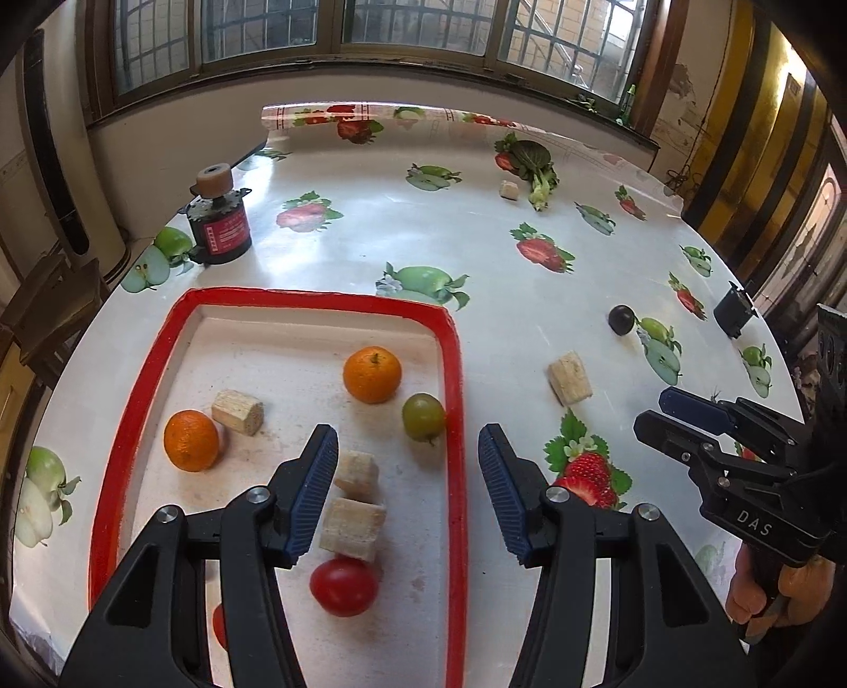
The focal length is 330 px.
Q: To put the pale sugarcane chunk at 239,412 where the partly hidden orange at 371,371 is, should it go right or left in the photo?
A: right
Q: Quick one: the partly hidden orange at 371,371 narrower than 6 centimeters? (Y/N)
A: Y
